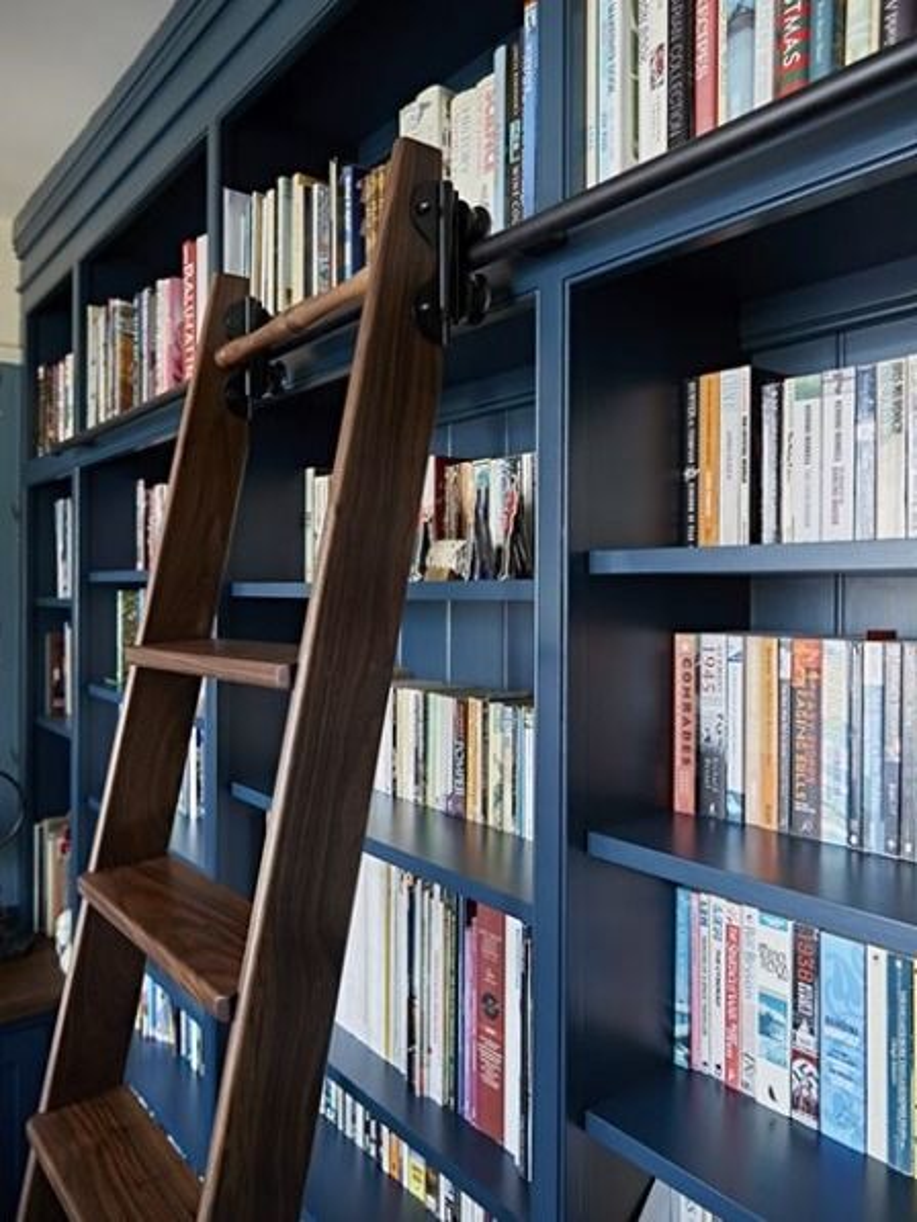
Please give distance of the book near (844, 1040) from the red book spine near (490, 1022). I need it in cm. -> Roughly 42.6 cm in a straight line.
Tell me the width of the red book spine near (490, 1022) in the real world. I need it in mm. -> Approximately 33 mm.
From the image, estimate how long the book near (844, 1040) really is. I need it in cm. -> Best guess, 20.1 cm.
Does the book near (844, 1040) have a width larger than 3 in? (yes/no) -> No.
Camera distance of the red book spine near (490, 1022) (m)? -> The depth is 1.556 m.
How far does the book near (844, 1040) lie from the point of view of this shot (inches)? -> I'd say 51.0 in.
